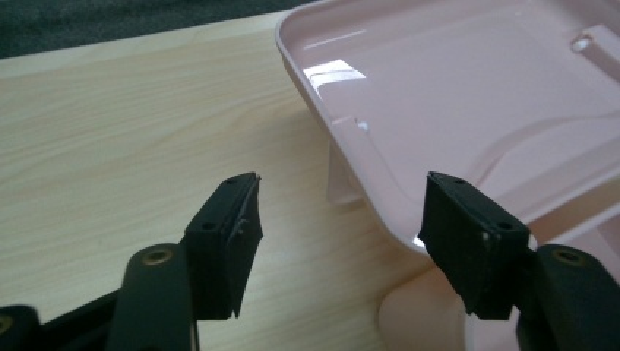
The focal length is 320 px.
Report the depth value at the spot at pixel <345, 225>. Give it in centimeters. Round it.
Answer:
25cm
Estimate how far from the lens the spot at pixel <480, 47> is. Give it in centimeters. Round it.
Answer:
25cm
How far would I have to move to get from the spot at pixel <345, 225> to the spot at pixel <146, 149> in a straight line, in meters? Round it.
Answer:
0.17m
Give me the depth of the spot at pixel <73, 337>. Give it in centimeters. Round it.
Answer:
6cm
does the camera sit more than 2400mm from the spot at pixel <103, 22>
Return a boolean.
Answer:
false
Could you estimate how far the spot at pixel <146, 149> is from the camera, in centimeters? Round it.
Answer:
25cm
